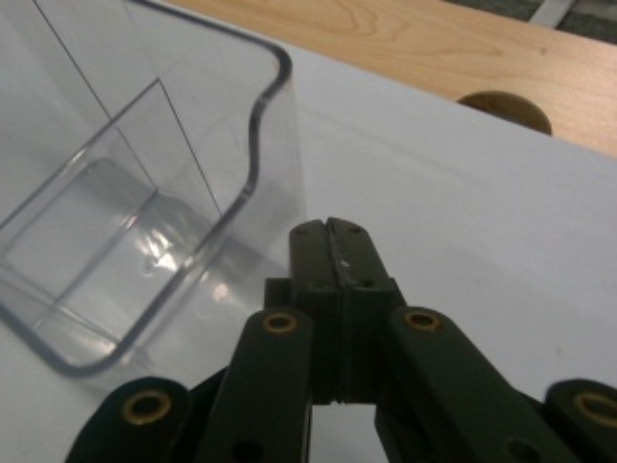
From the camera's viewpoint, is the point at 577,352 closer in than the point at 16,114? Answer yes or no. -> Yes.
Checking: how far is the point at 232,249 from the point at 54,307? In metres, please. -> 0.07
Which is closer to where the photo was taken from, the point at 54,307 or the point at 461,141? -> point at 54,307
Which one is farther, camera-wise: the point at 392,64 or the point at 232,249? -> point at 392,64
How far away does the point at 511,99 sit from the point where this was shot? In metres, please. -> 0.23
